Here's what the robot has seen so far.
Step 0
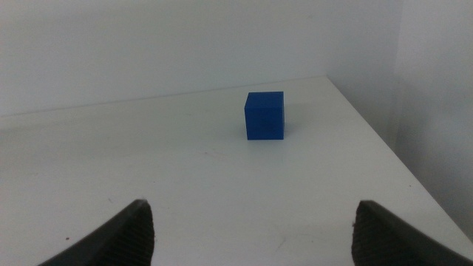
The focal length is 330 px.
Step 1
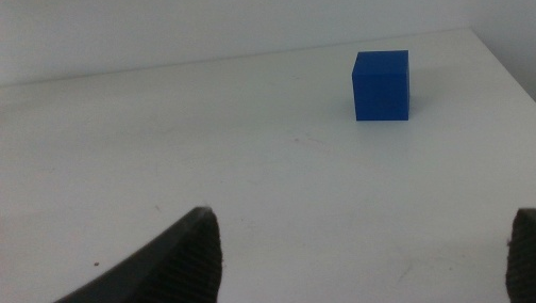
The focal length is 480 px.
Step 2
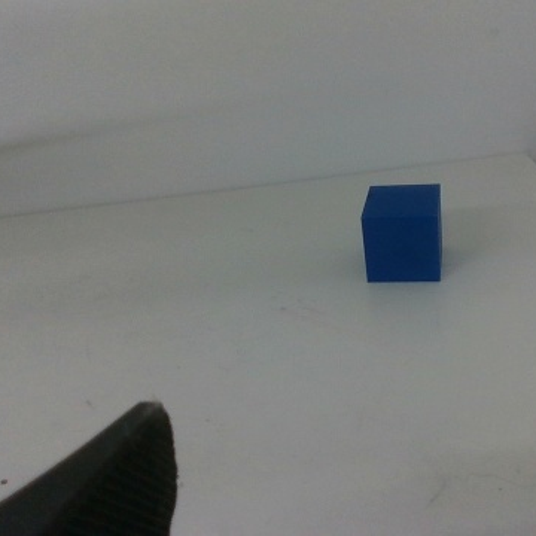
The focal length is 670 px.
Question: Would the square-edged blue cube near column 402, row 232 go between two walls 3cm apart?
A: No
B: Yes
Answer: A

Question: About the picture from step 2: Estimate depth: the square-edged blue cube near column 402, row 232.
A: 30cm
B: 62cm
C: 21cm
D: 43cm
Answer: D

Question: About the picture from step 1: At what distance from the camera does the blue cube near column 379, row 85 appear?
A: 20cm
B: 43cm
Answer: B

